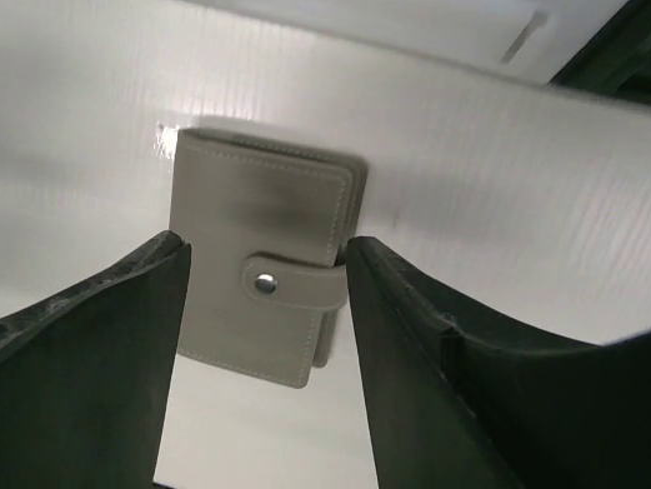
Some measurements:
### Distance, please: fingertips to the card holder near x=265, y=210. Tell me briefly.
The gap is 5.0 cm.

